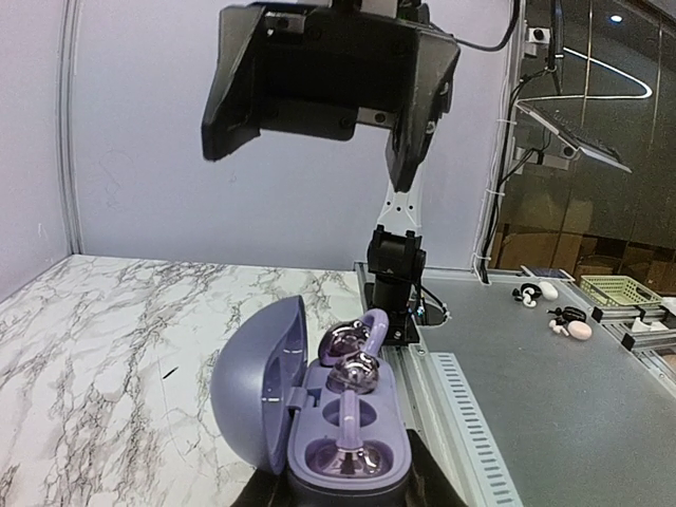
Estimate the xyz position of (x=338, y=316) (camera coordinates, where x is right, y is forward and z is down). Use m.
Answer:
(-0.010, 0.575, 0.091)

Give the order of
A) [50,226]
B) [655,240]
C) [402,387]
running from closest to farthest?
[402,387] < [50,226] < [655,240]

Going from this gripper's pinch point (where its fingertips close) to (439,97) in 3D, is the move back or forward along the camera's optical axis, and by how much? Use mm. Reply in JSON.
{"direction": "forward", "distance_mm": 32}

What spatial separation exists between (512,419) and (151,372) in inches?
18.05

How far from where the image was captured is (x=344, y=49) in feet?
0.470

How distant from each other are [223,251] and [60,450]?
22.56 inches

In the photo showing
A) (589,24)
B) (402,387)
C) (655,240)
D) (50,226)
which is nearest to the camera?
(402,387)

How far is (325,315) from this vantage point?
576 mm

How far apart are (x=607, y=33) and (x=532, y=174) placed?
4.931 feet

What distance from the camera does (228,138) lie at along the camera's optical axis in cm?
12.1

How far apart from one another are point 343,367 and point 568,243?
3.195 m

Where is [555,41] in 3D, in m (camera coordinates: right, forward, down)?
(0.424, 0.539, -0.441)

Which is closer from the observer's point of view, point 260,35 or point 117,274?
point 260,35

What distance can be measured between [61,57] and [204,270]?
0.646 meters

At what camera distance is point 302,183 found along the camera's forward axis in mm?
734

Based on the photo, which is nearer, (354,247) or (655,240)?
(354,247)

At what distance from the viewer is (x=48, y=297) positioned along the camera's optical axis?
1.684 ft

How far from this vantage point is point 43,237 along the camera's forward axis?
0.630 meters

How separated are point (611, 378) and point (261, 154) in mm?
775

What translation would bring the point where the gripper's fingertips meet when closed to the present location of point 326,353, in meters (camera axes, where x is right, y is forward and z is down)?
(-0.006, 0.013, -0.025)

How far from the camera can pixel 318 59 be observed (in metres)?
0.153

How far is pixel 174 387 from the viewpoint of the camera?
381 millimetres

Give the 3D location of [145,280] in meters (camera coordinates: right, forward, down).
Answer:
(-0.393, 0.629, 0.039)

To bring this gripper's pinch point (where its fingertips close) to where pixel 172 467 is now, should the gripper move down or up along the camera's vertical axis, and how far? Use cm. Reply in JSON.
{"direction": "down", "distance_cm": 14.6}

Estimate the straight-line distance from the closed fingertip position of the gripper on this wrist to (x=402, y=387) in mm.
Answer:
362

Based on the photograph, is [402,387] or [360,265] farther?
[360,265]

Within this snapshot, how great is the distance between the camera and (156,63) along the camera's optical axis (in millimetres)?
621
